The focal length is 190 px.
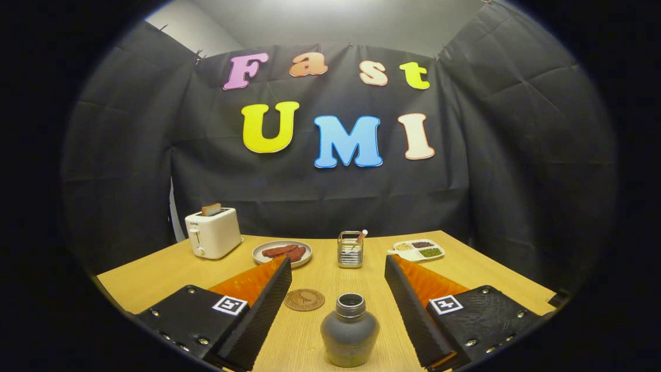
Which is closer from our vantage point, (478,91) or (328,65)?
(478,91)

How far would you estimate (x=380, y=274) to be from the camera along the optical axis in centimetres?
45.7

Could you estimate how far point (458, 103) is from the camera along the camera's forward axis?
0.790 m

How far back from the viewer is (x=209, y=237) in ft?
1.764

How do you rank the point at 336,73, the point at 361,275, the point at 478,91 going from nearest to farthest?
1. the point at 361,275
2. the point at 478,91
3. the point at 336,73

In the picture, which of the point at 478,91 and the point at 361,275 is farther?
the point at 478,91

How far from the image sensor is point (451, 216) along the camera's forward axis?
0.802m

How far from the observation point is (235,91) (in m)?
0.890

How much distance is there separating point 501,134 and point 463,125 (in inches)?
10.30

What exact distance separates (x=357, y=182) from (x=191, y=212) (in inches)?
38.47

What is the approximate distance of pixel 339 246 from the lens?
55.8 cm

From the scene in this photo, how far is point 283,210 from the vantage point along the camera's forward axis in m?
0.894

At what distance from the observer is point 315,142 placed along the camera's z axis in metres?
0.883

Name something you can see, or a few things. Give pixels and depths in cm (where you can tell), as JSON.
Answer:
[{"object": "wooden tabletop", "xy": [477, 269], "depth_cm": 36.0}, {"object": "pale plate", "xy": [259, 255], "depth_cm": 56.6}, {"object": "bottle", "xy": [349, 330]}, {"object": "white toaster", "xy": [214, 233], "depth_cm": 55.0}, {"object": "small wire-framed holder", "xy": [350, 250]}, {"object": "white divided tray", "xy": [419, 250], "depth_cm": 54.1}]

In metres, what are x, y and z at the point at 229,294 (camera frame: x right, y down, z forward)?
(-0.058, 0.069, 0.079)

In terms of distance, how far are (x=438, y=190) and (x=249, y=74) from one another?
129.3cm

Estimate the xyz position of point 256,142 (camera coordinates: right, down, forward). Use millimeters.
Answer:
(-375, -252, 896)

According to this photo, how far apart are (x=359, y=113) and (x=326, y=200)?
511 millimetres
